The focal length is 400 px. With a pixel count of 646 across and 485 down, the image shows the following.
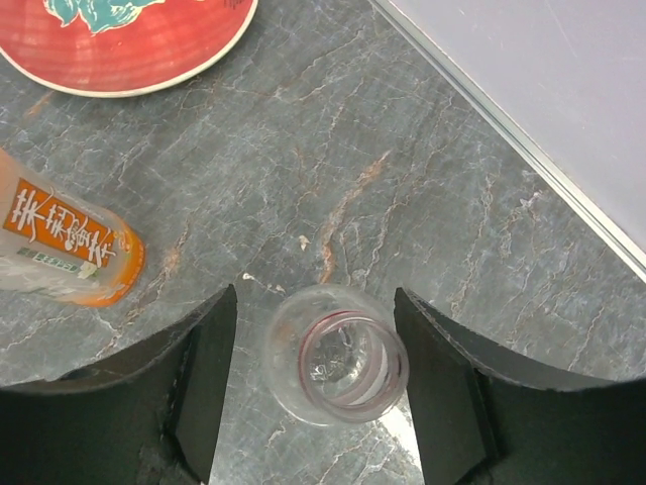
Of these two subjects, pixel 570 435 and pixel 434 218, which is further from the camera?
pixel 434 218

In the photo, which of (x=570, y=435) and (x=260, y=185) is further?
(x=260, y=185)

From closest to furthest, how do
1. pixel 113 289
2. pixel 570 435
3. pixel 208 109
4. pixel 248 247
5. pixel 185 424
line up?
pixel 570 435 < pixel 185 424 < pixel 113 289 < pixel 248 247 < pixel 208 109

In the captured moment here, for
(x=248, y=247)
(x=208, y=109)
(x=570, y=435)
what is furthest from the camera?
(x=208, y=109)

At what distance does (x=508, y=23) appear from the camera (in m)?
0.312

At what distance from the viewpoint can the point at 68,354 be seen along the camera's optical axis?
26.5 cm

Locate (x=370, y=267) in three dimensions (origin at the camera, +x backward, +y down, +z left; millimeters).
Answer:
(-291, 17, -37)

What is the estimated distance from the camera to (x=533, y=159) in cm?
32.1

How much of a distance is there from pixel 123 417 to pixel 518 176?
1.070ft

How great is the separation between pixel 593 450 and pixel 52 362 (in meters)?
0.309

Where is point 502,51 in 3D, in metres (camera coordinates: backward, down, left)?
(-0.329, -0.162, -0.152)

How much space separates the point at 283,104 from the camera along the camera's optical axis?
0.321 metres

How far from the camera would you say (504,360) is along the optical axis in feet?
0.268

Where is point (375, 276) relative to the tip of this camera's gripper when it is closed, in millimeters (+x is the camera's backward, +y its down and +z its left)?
(-140, 3, -42)

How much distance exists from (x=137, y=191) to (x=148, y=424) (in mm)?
258

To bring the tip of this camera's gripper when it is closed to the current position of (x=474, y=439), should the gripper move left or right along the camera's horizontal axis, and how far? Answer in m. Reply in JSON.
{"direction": "right", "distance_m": 0.031}

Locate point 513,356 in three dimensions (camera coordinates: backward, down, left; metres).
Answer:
(-0.086, 0.025, -0.042)

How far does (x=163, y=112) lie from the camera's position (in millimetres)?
314

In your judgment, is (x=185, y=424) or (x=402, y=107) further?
(x=402, y=107)

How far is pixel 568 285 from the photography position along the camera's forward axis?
294 millimetres

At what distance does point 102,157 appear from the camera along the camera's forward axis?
302 mm

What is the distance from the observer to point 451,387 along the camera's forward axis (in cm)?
8.7

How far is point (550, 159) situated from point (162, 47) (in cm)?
32.8

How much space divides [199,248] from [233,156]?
7.7 centimetres

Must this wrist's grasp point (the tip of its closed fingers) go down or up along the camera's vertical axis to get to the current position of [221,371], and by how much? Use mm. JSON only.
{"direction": "down", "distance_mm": 20}

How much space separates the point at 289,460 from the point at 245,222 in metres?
0.165

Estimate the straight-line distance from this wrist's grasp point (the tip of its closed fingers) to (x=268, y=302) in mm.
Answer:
138
